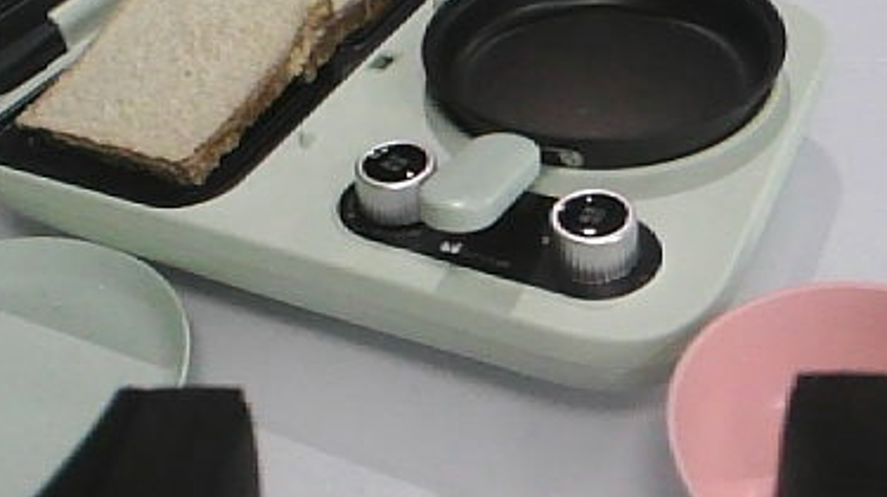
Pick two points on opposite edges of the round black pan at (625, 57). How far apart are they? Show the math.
Physical size ≈ 15.7 cm
Edges: (424, 59), (781, 59)
Size in the image = 781 − 424 = 357 px
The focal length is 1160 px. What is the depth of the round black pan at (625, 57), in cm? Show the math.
Distance from the camera = focal length × physical size ÷ size in the image = 1160 × 15.7 ÷ 357 = 51.0 cm
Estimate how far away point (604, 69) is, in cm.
54.6
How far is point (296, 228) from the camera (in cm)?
46.2
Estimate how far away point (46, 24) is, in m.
0.58
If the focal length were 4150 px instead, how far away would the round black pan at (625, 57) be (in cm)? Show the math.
Distance from the camera = focal length × physical size ÷ size in the image = 4150 × 15.7 ÷ 357 = 182.5 cm
